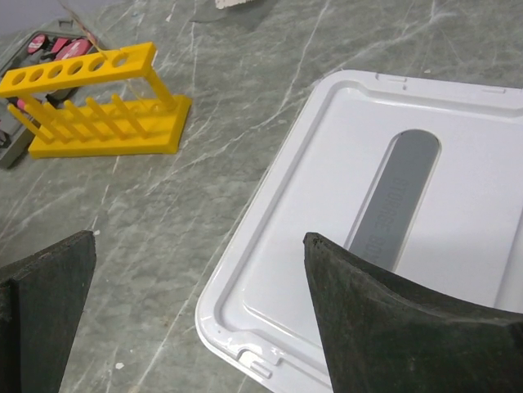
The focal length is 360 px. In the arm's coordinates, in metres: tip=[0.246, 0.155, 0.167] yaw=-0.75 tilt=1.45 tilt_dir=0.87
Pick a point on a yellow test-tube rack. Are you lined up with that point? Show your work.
Yellow test-tube rack: at (119, 127)
Spot straight below the gripper: (281, 318)
Gap right in the picture ≈ -0.163 m
Gap up in the picture ≈ 0.224 m
Picture right, in the arm's axes = (cos(yaw), sin(yaw)) = (cos(-0.75), sin(-0.75)) = (0.732, -0.682)
Picture up, in the arm's axes = (-sin(yaw), cos(yaw)) = (0.682, 0.732)
Move = gap right × picture right + gap up × picture up = -0.163 × (0.732, -0.682) + 0.224 × (0.682, 0.732) = (0.033, 0.275) m
New position = tip + move = (0.246, 0.155) + (0.033, 0.275) = (0.279, 0.430) m
Length of the move = √(0.033² + 0.275²) = 0.277 m
Lined up (within 0.02 m)? 0.277 ≥ 0.02, so no
